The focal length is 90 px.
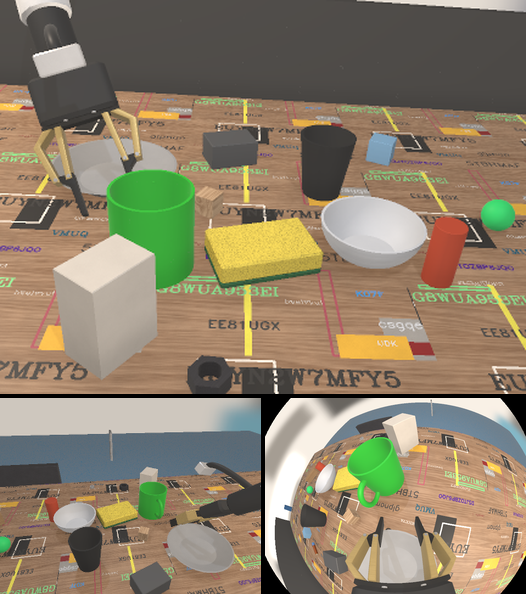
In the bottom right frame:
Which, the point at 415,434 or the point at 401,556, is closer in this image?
the point at 401,556

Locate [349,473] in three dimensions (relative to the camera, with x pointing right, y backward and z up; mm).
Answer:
(-127, -219, 61)

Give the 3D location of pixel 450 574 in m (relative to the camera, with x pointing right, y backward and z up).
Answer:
(0.112, -0.106, -0.159)

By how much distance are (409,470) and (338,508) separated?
225 millimetres

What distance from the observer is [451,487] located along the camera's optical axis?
164 millimetres

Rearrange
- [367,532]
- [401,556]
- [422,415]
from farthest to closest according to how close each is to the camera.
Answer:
1. [422,415]
2. [367,532]
3. [401,556]

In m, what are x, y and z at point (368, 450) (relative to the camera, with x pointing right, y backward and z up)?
(-0.056, -0.165, 0.094)

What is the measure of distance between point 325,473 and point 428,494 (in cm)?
38.1

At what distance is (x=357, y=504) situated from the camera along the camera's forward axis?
212mm

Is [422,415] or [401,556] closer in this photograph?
[401,556]

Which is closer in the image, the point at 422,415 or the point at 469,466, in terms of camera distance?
the point at 469,466

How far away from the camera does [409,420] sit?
14.8 cm

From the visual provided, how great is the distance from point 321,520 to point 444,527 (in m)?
0.336

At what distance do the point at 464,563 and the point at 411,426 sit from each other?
1.062 feet

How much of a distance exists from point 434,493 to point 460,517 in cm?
7.5

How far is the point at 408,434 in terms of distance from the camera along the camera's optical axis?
0.179 metres

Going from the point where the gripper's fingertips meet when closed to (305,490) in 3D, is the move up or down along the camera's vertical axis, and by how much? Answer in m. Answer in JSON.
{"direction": "up", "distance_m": 0.083}

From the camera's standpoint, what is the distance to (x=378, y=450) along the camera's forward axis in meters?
0.170

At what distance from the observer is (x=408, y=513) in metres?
0.173

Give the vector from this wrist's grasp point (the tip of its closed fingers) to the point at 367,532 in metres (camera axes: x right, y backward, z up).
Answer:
(-0.070, -0.026, -0.035)

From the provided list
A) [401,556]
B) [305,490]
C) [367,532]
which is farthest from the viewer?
[305,490]

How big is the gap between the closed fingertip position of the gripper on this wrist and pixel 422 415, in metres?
2.885

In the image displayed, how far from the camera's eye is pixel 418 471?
0.197 meters

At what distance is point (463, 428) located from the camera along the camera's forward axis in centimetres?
121.9

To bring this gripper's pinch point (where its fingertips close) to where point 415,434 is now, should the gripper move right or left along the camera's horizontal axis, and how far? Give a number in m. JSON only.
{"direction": "right", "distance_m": 0.044}

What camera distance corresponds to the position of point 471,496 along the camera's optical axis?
14.5cm

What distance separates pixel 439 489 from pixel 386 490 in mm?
110
